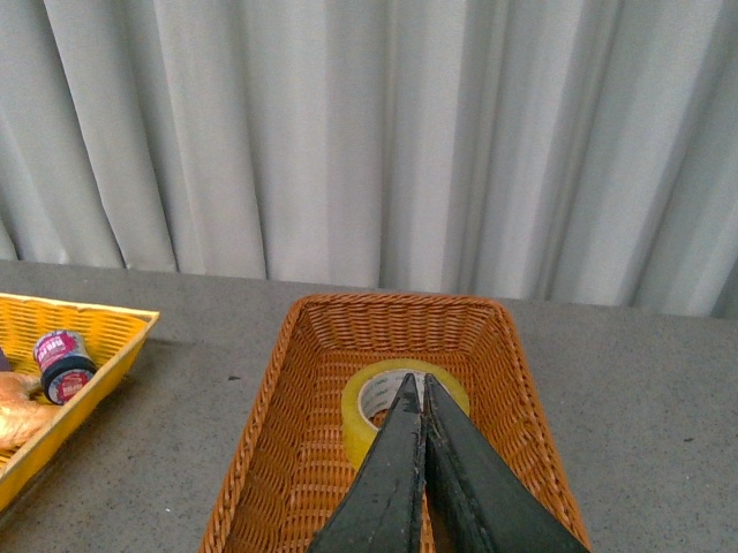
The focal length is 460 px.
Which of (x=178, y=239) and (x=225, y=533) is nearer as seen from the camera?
(x=225, y=533)

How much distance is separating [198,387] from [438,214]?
1.203 feet

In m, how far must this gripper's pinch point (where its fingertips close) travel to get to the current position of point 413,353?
0.44

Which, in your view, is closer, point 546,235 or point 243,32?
point 243,32

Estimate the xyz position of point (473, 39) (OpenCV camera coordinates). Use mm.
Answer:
(116, -271, 508)

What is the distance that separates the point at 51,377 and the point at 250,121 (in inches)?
14.84

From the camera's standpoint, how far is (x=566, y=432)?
0.45m

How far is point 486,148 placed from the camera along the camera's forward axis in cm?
59.3

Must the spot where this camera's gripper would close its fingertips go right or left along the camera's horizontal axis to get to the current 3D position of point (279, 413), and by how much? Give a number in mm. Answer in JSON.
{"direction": "left", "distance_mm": 88}

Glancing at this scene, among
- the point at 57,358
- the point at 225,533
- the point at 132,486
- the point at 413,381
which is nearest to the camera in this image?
the point at 413,381

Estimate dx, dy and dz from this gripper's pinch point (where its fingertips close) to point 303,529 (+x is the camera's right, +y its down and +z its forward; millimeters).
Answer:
(-58, 168, 250)

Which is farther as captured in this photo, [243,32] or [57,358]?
[243,32]

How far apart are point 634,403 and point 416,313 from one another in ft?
0.81

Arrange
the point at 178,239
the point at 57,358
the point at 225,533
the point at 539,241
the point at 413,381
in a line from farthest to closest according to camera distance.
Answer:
1. the point at 178,239
2. the point at 539,241
3. the point at 57,358
4. the point at 225,533
5. the point at 413,381

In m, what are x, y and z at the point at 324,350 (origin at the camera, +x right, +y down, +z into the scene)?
(-0.052, 0.080, 0.536)

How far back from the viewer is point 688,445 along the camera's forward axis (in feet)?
1.42

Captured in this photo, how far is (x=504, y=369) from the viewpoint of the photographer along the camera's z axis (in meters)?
0.45

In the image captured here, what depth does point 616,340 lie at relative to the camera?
578 millimetres

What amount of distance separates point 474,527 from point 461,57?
536 millimetres

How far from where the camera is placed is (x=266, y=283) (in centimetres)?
69.5

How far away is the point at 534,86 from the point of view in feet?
1.74

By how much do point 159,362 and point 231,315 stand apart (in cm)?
11.5

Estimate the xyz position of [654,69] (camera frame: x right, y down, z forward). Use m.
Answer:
(0.313, -0.234, 0.499)

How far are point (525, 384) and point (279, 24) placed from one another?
47.4cm

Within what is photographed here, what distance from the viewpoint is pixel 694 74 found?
481mm

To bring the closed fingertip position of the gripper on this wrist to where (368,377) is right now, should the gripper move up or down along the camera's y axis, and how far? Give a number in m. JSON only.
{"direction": "down", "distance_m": 0.064}

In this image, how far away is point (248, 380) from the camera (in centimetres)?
51.1
